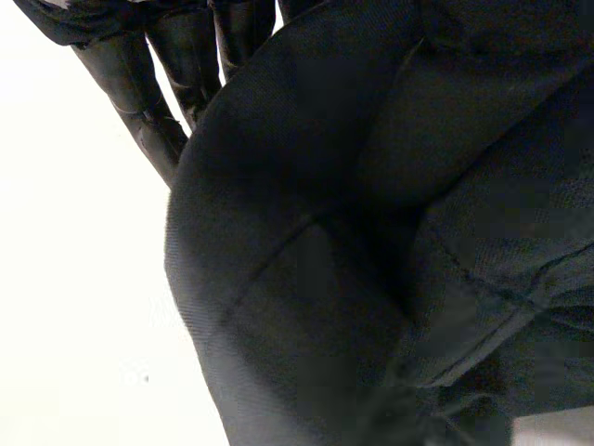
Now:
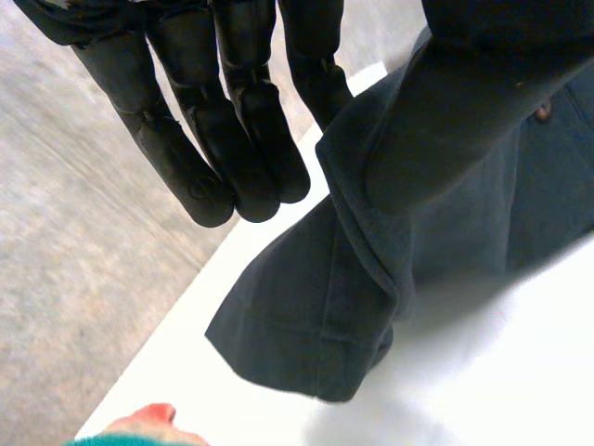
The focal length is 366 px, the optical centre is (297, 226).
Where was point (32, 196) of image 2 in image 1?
[115, 210]
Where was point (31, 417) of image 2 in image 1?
out of view
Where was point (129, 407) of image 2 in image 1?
out of view
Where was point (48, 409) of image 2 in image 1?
out of view
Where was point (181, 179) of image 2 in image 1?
moved
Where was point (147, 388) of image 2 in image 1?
out of view
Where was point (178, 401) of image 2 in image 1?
out of view
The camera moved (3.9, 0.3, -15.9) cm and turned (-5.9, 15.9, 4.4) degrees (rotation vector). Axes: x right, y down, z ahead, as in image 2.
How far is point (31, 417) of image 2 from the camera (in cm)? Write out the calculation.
In image 1: out of view, so can't triangulate
Depth by eye ≈ 55.9 cm
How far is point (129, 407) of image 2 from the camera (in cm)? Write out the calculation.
In image 1: out of view, so can't triangulate
Depth by eye ≈ 55.0 cm
